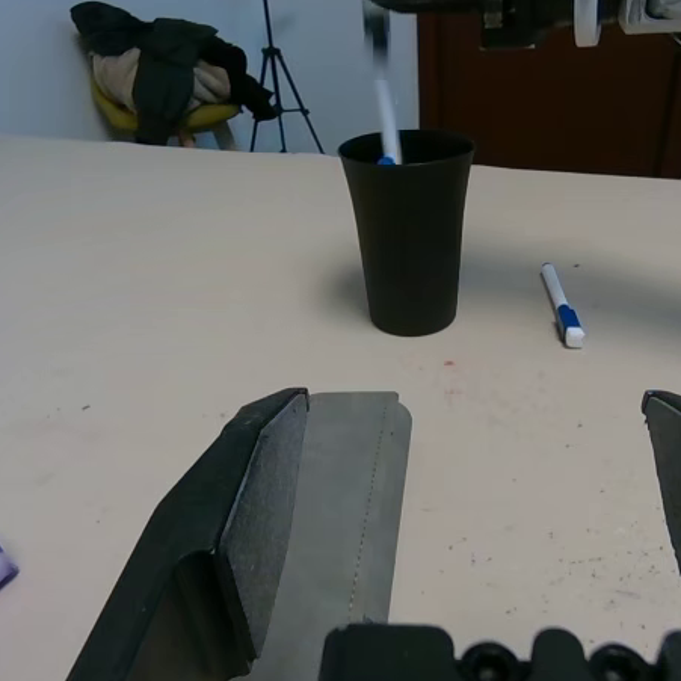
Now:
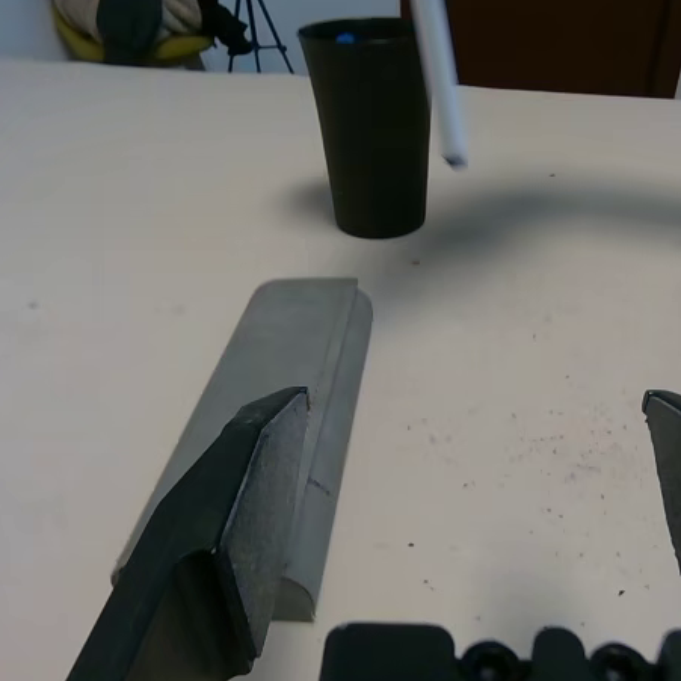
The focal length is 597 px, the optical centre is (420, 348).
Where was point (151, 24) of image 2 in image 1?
[183, 96]
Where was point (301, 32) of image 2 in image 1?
[342, 151]
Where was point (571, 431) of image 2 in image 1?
[610, 552]
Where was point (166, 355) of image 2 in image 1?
hidden
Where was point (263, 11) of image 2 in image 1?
[287, 77]
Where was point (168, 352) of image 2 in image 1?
hidden
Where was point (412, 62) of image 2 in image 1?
[447, 180]
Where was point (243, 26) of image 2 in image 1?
[269, 93]
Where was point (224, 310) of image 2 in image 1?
hidden
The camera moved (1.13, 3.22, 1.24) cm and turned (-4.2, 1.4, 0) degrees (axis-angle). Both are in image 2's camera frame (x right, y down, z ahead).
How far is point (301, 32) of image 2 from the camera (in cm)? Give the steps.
Same point in image 1: (342, 151)
Lens distortion: small
With the camera's turn undone = (342, 151) rotated by (4.2, -1.4, 0) degrees = (325, 100)
Shift in y = 100 - 32 = 68 px
Pixels from centre = 100 - 348 = -248 px
Depth = (focal length * move down - pixels from centre * move ahead) / shift = (597 * 3.22 - (-248) * 1.24) / 68 = (1922.34 - (-307.52)) / 68 = 2229.86 / 68 = 32.8 cm
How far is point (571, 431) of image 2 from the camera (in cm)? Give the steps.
Same point in image 1: (610, 552)
Lens distortion: small
With the camera's turn undone = (610, 552) rotated by (4.2, -1.4, 0) degrees = (590, 503)
Shift in y = 503 - 431 = 72 px
Pixels from centre = 503 - 348 = 155 px
Depth = (focal length * move down - pixels from centre * move ahead) / shift = (597 * 3.22 - 155 * 1.24) / 72 = (1922.34 - 192.2) / 72 = 1730.14 / 72 = 24.0 cm
